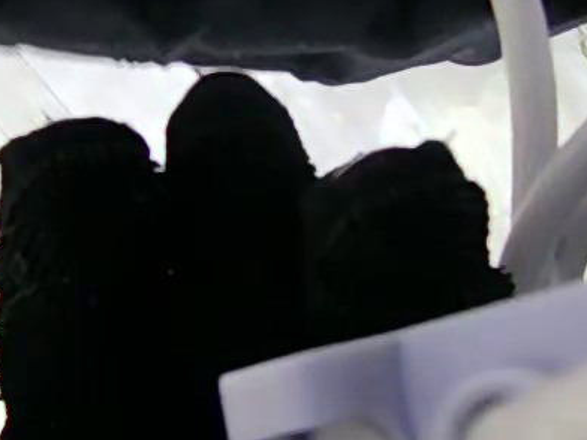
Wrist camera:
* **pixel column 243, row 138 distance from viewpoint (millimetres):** 105
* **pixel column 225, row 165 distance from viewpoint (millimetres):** 104
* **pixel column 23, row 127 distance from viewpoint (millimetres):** 555
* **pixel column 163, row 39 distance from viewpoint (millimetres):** 130
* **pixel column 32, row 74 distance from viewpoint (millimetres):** 564
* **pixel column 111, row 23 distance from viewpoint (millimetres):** 125
